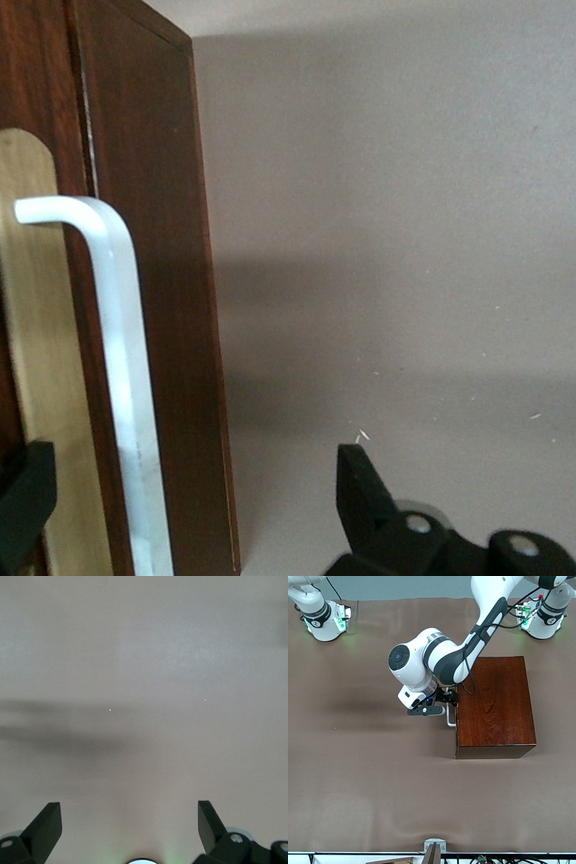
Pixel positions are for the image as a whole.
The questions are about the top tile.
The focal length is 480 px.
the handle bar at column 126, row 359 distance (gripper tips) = 5.3 cm
